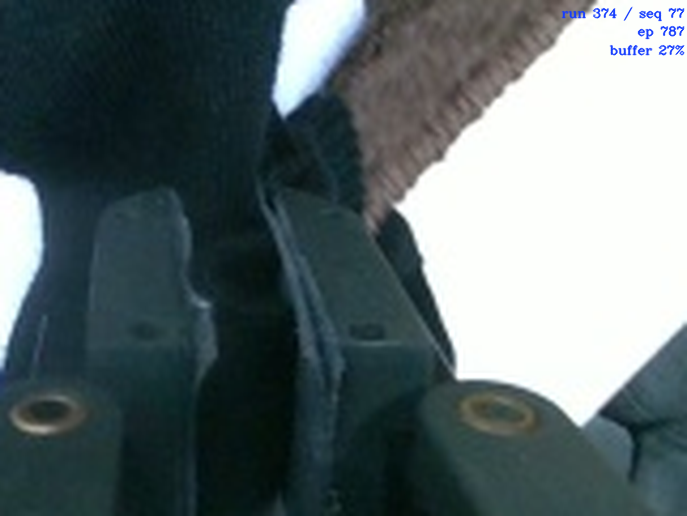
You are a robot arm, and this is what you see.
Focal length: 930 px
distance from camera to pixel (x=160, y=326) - 8.0 centimetres.
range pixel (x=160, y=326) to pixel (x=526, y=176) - 31.8 centimetres.
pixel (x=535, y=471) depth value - 7.1 centimetres.
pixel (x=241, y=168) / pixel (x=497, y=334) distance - 28.9 centimetres.
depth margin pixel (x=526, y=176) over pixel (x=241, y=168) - 26.7 centimetres.
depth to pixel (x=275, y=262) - 10.3 centimetres.
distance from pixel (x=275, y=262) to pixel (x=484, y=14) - 18.3 centimetres.
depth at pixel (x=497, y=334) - 39.4 centimetres.
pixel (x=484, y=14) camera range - 26.7 centimetres.
